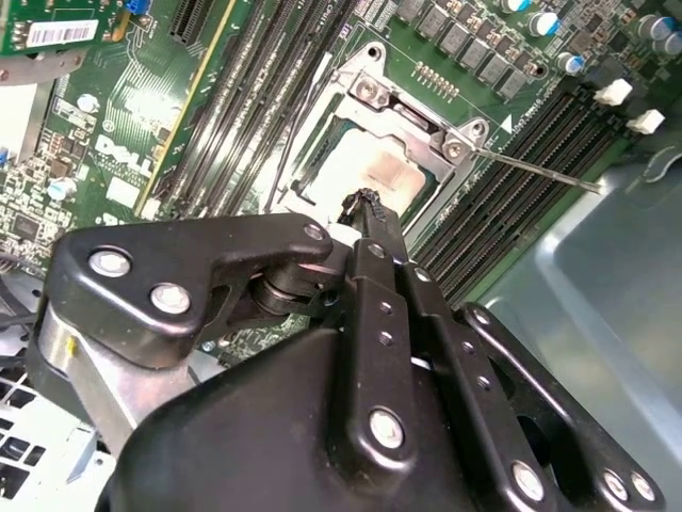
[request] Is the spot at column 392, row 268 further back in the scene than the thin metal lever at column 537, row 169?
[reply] Nope.
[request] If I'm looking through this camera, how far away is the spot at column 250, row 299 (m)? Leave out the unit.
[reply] 0.114
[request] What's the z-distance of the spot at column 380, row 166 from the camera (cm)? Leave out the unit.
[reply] 18.8
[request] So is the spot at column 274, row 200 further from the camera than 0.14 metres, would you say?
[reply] Yep.
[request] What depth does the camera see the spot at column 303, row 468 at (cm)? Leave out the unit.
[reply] 6.1
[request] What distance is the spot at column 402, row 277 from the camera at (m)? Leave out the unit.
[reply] 0.131
